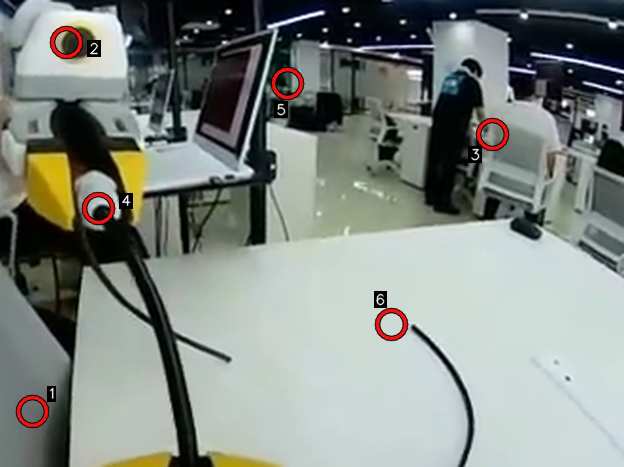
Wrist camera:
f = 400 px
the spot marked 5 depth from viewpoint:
575.5 cm
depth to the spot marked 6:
53.1 cm
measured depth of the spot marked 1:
27.9 cm
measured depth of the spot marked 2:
20.3 cm
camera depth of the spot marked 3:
264.0 cm
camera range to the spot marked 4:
16.5 cm
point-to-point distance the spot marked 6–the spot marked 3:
259.1 cm
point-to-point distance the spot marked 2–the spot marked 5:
594.8 cm
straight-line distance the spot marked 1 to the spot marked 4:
26.7 cm
